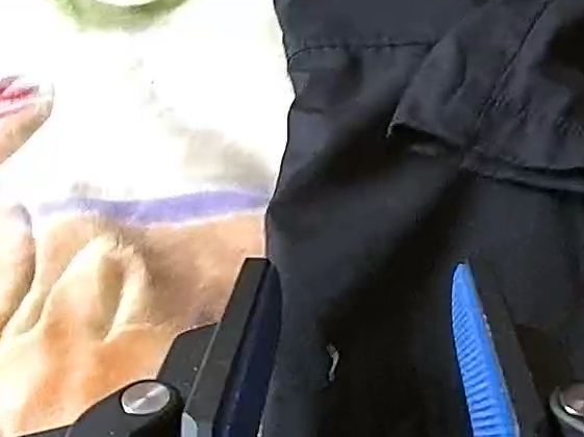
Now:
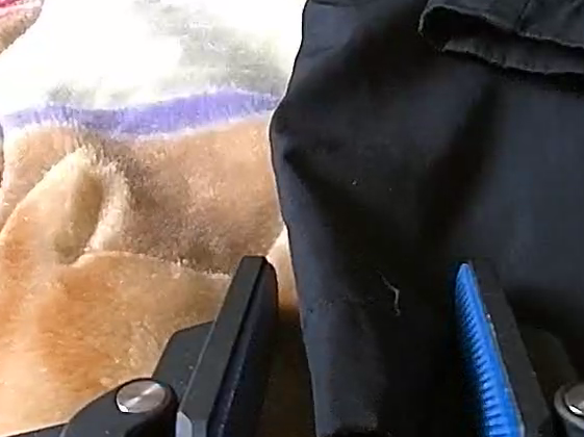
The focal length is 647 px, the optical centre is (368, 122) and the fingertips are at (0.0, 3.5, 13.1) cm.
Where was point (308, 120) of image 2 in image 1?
[294, 214]
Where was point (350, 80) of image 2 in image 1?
[328, 179]
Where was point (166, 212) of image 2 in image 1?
[177, 289]
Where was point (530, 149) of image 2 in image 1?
[483, 235]
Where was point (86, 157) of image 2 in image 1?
[107, 243]
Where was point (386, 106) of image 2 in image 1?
[360, 198]
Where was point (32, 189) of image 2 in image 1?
[63, 273]
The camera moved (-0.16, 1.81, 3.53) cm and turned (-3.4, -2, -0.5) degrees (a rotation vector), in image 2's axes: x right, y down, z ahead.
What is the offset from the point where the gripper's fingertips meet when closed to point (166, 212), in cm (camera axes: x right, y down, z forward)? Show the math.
Match in image 1: (177, 289)
Lens distortion: too large to triangulate
Depth by eye ≈ 13.8 cm
Right of the camera ≈ -4.5 cm
Down from the camera ≈ 2.0 cm
Offset = (right, down, depth) - fingertips = (-4.5, 2.0, 13.8) - (0.0, 3.5, 13.1) = (-4.5, -1.5, 0.7) cm
Between the fingers? maybe
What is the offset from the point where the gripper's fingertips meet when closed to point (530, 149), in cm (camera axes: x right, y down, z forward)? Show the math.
Match in image 1: (483, 235)
Lens distortion: too large to triangulate
Depth by eye ≈ 15.5 cm
Right of the camera = (x - centre x) · depth / focal length = (530 - 368) · 15.5 / 647 = 3.9 cm
Down from the camera = (y - centre y) · depth / focal length = (149 - 122) · 15.5 / 647 = 0.6 cm
Offset = (right, down, depth) - fingertips = (3.9, 0.6, 15.5) - (0.0, 3.5, 13.1) = (3.9, -2.9, 2.4) cm
Between the fingers? no
